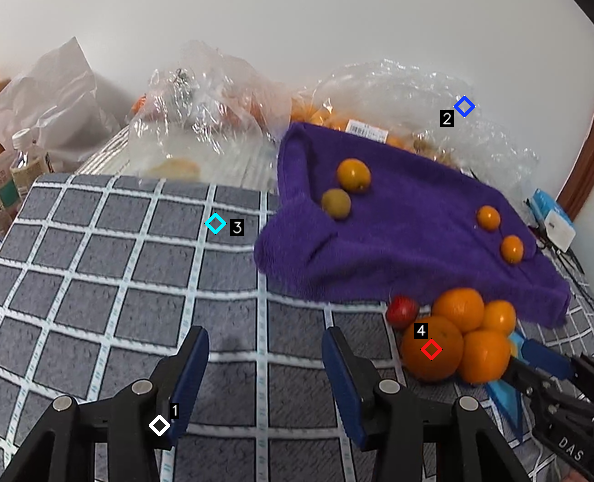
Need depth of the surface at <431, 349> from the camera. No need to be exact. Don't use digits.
fourteen centimetres
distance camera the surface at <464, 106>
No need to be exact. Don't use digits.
thirty-nine centimetres
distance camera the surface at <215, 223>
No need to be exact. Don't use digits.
twenty centimetres
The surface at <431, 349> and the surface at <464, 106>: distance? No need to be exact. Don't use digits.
forty-six centimetres
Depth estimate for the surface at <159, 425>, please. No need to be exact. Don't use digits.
six centimetres
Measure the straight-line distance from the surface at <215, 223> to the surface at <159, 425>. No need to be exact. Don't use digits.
fifteen centimetres
